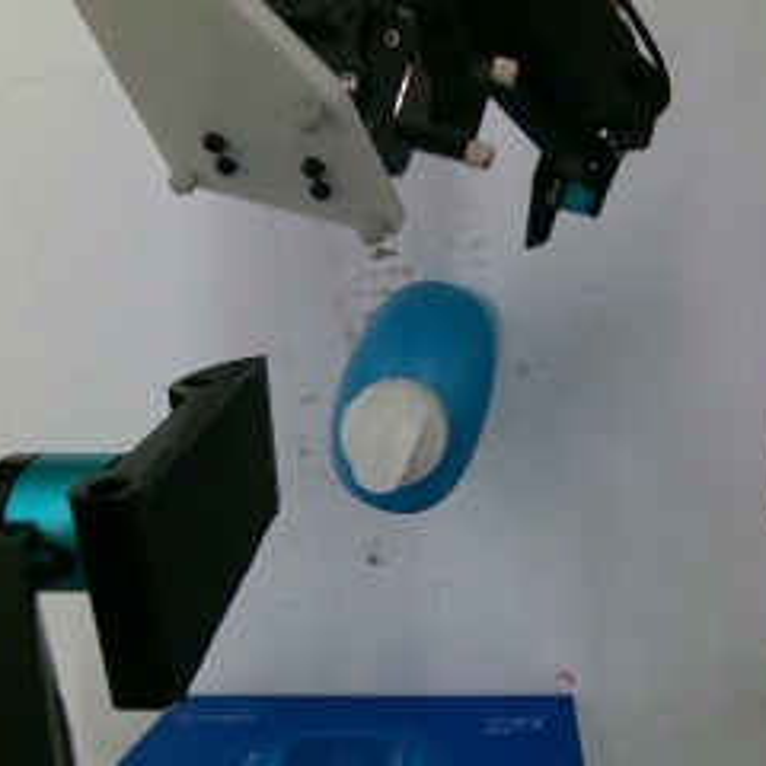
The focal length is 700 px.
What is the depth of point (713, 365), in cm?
39.5
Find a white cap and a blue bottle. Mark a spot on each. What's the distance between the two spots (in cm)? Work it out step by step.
White cap: pixel (394, 429), depth ~ 20.8 cm
Blue bottle: pixel (416, 387), depth ~ 21.5 cm
Difference across the image ~ 1.4 cm
Depth difference = 21.5 - 20.8 = 0.7 cm
Distance = sqrt(difference across the image**2 + depth difference**2) = sqrt(1.4**2 + 0.7**2) = 1.6 cm
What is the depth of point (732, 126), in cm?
38.1
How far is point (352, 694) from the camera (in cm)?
42.7
